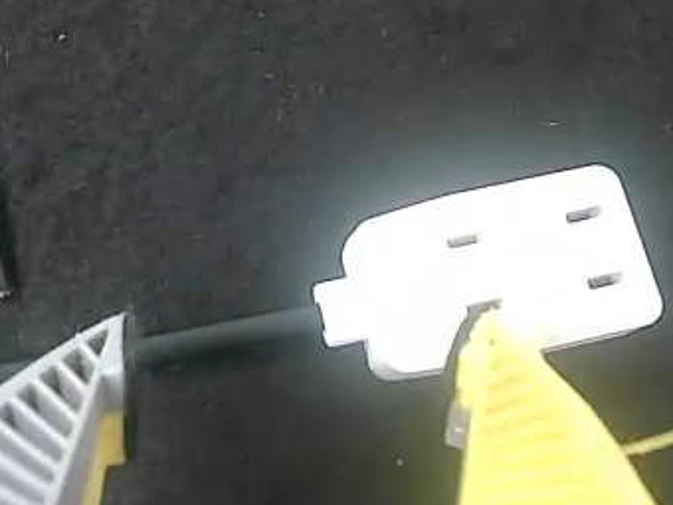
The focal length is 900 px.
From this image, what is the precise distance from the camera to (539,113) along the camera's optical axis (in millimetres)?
188

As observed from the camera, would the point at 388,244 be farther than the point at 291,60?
No

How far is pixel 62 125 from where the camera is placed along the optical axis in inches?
6.60

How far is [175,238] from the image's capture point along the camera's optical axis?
0.166m

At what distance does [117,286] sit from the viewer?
0.161m

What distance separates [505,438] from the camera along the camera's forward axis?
0.112 meters

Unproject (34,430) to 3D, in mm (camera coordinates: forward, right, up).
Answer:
(95, -33, -19)

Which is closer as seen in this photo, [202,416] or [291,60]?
[202,416]

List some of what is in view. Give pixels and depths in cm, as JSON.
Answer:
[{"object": "outlet socket", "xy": [495, 270], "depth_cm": 15.6}]

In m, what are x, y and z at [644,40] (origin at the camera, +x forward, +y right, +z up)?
(0.198, 0.064, 0.045)

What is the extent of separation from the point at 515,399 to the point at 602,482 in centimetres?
1.9

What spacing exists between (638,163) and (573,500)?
10.6cm

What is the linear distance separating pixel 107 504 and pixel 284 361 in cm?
3.9

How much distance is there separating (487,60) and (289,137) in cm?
4.5

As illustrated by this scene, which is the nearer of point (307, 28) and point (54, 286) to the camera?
point (54, 286)

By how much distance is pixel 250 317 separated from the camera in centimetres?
16.4

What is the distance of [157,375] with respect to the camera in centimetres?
15.8

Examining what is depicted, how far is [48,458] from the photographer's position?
93 mm
